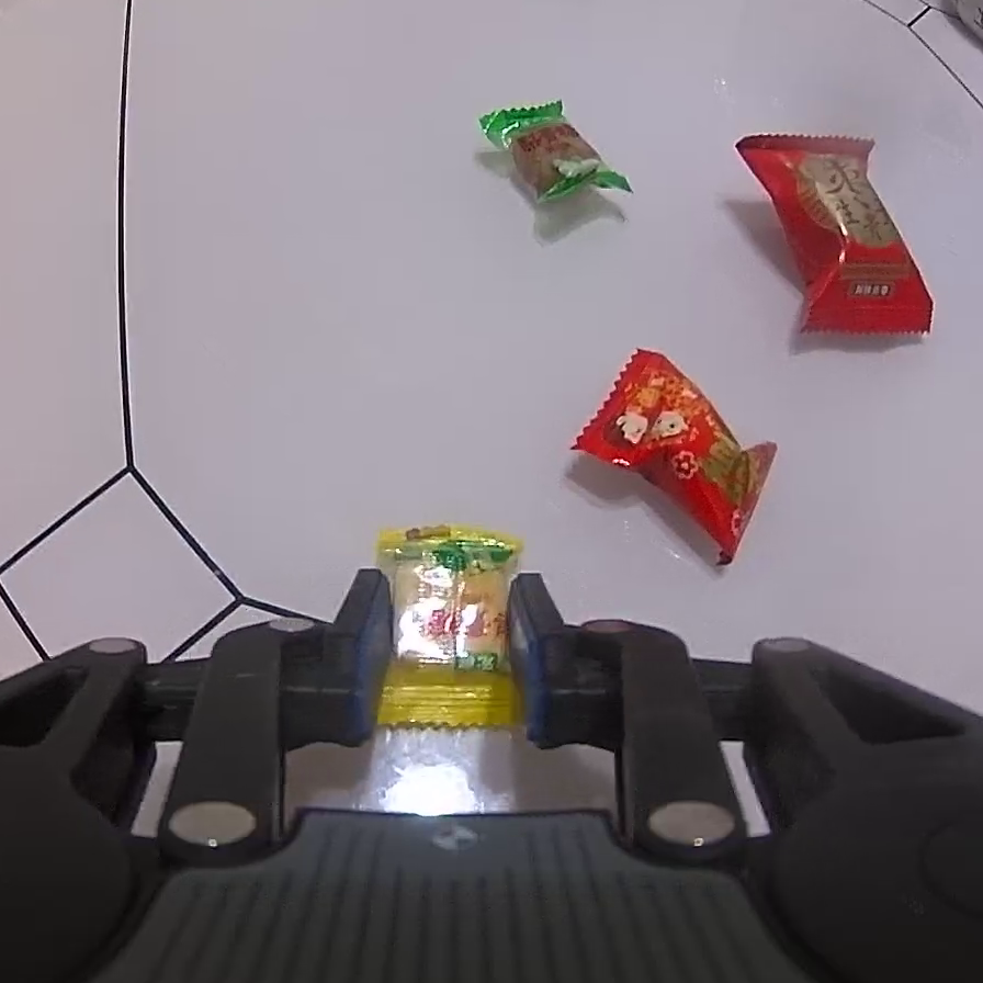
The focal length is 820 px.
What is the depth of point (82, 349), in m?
0.207
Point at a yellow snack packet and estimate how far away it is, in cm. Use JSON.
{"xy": [448, 613], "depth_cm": 15.5}
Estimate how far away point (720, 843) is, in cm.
5.7
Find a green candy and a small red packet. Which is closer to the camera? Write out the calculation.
Green candy: pixel (554, 153), depth ≈ 23.6 cm
Small red packet: pixel (678, 454), depth ≈ 17.9 cm
Depths: 17.9 < 23.6
Closer to the camera: small red packet
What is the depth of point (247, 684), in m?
0.086
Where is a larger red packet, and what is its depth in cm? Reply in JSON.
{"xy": [843, 229], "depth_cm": 20.9}
